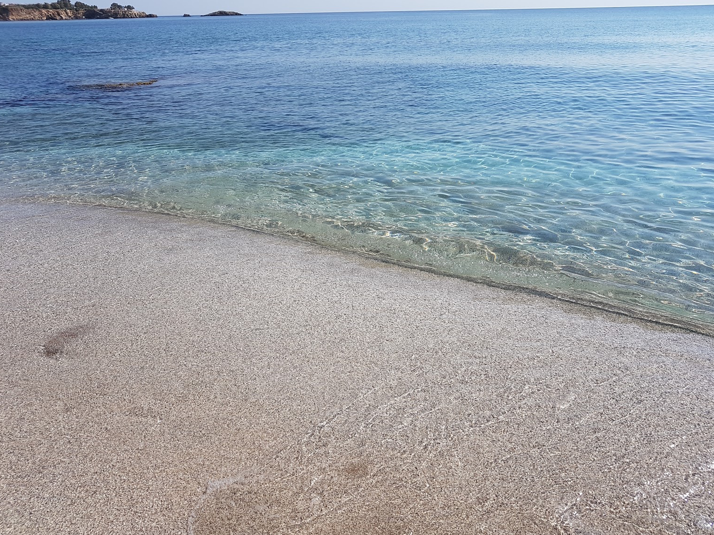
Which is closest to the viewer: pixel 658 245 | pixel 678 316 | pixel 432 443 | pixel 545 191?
pixel 432 443

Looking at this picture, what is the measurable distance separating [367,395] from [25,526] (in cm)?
217

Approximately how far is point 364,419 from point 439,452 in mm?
570

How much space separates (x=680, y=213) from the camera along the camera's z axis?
319 inches

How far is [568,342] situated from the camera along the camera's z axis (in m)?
4.64

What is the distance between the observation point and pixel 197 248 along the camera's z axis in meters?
6.85

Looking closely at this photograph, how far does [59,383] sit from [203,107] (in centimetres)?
1700

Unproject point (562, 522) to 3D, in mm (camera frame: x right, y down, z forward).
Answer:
(1111, 1374, 2861)

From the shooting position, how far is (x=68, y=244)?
701 centimetres

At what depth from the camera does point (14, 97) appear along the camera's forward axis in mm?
22277

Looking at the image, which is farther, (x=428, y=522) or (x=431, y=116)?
(x=431, y=116)

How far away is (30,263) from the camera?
6.37m

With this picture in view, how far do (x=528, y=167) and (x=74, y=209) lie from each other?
333 inches

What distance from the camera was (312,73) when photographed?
29037mm

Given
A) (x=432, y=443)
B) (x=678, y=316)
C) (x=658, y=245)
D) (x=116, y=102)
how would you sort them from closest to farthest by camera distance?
(x=432, y=443), (x=678, y=316), (x=658, y=245), (x=116, y=102)

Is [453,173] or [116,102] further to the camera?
[116,102]

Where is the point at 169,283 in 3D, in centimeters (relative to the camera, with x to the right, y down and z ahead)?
(-203, 17, 579)

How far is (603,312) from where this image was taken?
5.29 m

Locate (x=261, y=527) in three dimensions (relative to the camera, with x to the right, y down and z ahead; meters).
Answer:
(-0.52, 1.41, 2.89)

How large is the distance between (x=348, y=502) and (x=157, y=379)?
1937 mm

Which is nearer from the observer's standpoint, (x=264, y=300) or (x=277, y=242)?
(x=264, y=300)

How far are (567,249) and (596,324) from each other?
2.12m

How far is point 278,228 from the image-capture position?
26.2ft
